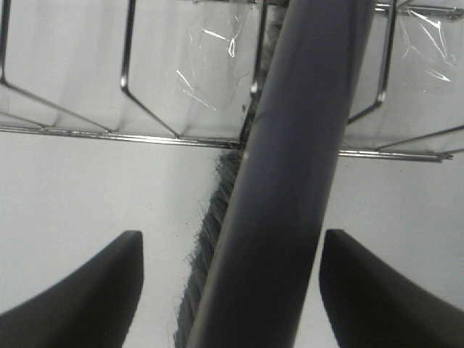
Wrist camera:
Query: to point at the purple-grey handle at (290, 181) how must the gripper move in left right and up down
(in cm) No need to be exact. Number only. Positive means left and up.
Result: (-2, +3)
